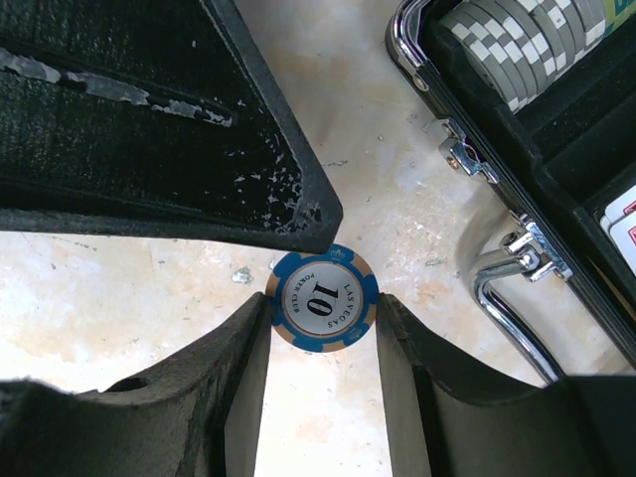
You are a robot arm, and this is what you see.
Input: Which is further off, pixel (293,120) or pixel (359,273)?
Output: Pixel (359,273)
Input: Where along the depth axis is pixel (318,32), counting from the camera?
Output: 16.5 centimeters
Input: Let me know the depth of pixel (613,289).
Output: 15.1 centimeters
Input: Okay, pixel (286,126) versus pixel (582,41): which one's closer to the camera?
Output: Pixel (286,126)
